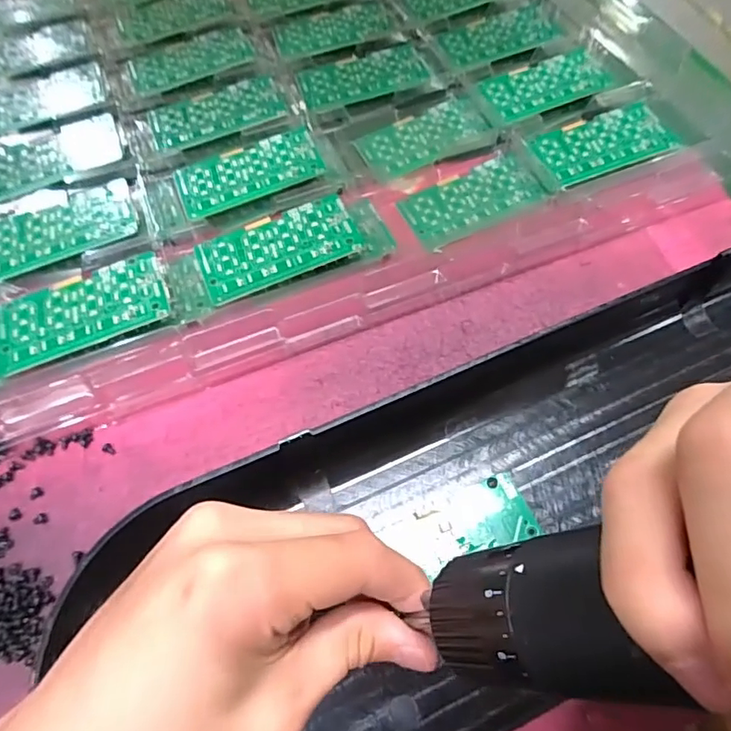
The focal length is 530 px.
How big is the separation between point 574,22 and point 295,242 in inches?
12.29

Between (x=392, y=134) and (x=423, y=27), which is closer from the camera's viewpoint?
(x=392, y=134)

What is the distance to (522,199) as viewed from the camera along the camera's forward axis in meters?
0.35

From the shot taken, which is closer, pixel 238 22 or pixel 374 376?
pixel 374 376

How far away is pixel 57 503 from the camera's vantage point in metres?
0.27

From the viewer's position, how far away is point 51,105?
1.288ft

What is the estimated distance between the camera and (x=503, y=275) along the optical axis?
1.101 ft

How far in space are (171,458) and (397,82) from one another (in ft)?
1.02

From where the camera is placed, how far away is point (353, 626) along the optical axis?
16.9 cm

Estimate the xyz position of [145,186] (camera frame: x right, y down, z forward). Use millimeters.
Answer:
(-144, -117, 350)

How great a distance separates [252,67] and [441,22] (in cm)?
15.9

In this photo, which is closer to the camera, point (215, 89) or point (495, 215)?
point (495, 215)

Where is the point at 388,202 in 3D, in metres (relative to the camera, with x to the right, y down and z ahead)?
(0.016, -0.110, 0.359)

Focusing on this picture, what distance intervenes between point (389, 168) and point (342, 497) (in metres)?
0.23

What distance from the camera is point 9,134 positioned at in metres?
0.38

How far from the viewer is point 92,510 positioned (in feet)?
0.88

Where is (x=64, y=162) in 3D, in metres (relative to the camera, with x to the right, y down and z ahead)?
(-0.203, -0.137, 0.360)

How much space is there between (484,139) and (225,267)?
0.20m

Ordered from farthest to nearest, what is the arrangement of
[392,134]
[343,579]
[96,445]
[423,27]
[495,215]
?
[423,27]
[392,134]
[495,215]
[96,445]
[343,579]

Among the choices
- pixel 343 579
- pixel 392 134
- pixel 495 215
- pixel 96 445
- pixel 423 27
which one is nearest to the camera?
pixel 343 579

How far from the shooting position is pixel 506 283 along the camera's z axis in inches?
13.08

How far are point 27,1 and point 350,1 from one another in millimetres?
274

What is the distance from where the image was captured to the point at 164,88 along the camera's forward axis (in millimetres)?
401
